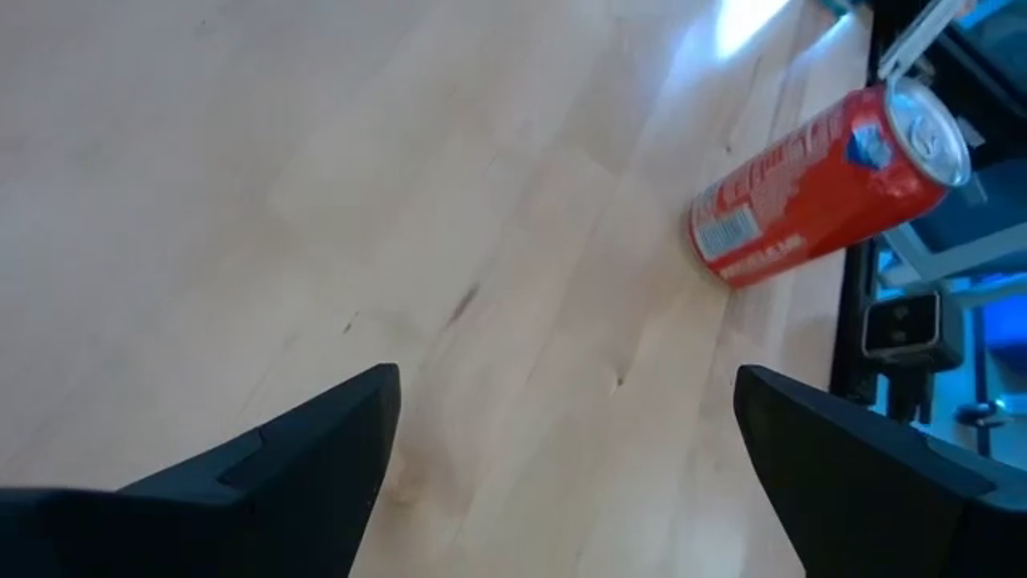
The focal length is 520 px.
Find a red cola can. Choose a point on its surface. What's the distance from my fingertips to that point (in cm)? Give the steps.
Where the fingertips would meet: pixel (566, 385), depth ≈ 11.0 cm
Red cola can: pixel (860, 170), depth ≈ 22.1 cm
Forward = object depth − fingertip depth = 22.1 − 11.0 = 11.1 cm
Right of the fingertips ≈ 13.7 cm
Down from the fingertips ≈ -7.2 cm
Total distance = √(forward² + right² + down²) = √(11.1² + 13.7² + (-7.2)²) = 19.0 cm
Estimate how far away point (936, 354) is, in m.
0.30
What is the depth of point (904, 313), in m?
0.32
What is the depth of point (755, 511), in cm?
27.1
